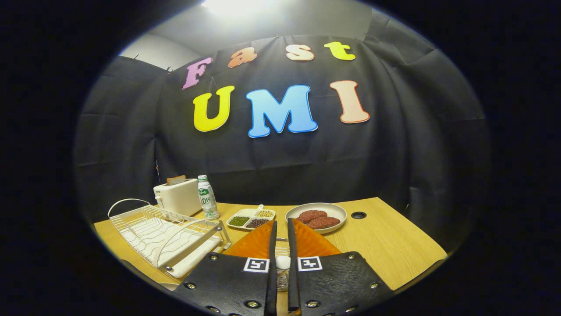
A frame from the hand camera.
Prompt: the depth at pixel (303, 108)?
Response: 67.4 cm

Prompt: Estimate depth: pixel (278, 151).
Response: 69.6 cm

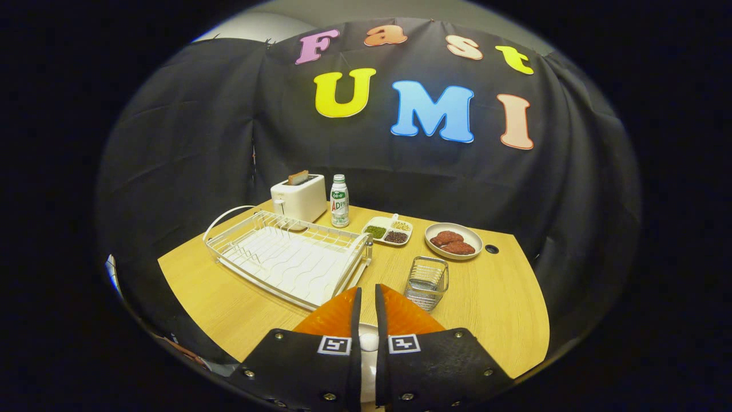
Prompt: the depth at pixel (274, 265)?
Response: 41.8 cm

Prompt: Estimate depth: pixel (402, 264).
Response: 48.1 cm

